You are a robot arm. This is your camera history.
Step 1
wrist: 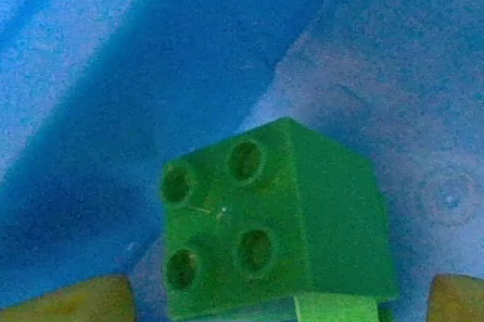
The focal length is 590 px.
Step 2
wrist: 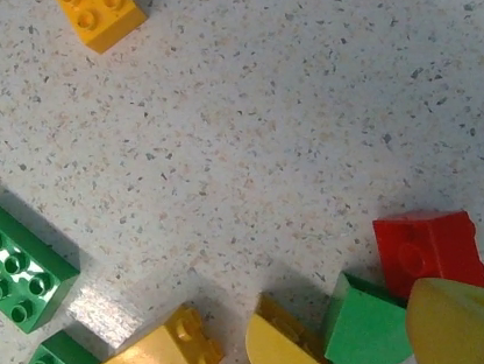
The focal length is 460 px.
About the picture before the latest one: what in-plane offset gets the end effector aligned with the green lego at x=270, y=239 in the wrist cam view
Left 0.2 centimeters, up 0.5 centimeters.
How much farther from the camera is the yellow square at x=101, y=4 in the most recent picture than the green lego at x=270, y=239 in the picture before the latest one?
11.9 centimeters.
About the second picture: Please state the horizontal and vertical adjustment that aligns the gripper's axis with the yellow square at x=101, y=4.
Left 4.6 centimeters, up 3.1 centimeters.
